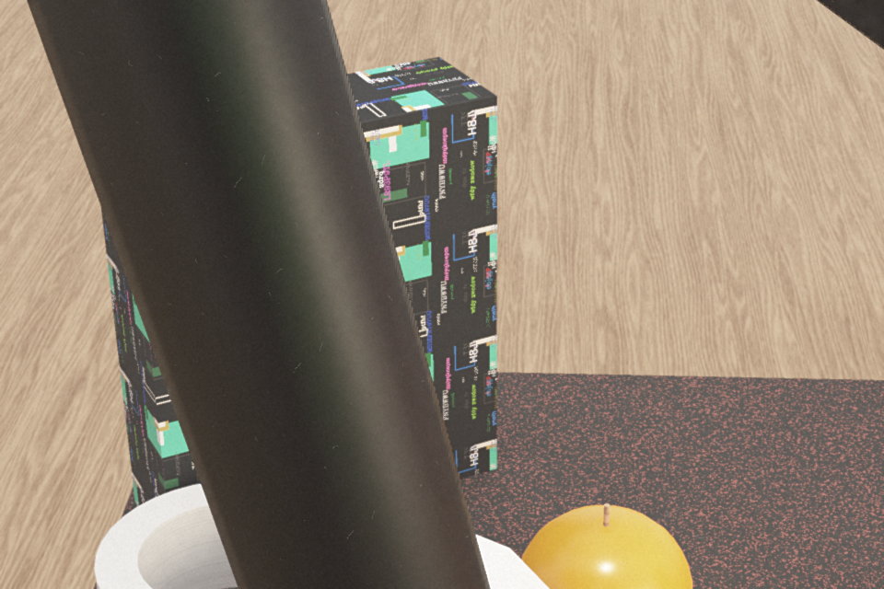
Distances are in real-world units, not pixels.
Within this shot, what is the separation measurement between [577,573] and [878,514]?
0.214 meters

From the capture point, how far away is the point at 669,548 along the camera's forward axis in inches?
29.22

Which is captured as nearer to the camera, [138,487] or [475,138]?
[475,138]

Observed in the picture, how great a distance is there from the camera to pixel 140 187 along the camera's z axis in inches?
17.22

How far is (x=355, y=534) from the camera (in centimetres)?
48.2

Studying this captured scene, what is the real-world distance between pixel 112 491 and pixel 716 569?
4.134ft

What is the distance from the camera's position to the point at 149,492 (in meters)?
0.849

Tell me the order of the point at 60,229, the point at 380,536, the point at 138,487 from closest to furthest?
the point at 380,536 → the point at 138,487 → the point at 60,229

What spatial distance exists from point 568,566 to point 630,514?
0.041 metres

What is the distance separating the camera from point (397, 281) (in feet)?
1.563

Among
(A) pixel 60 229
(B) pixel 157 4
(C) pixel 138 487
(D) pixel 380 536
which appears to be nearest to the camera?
(B) pixel 157 4

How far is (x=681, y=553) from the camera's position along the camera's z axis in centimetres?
75.2

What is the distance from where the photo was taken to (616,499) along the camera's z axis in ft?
2.893

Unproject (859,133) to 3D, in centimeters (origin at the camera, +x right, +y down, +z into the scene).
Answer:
(68.7, -26.4, 287.3)

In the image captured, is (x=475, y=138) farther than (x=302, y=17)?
Yes

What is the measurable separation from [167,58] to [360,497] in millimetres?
134

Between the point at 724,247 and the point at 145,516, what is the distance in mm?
1810

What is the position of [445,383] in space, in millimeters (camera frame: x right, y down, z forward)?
(2, 44, 867)

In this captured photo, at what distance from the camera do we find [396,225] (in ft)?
2.673

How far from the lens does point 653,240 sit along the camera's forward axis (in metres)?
2.532

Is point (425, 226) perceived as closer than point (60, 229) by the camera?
Yes

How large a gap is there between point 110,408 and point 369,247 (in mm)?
1729

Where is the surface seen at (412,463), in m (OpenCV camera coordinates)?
(-0.008, 0.047, 0.485)
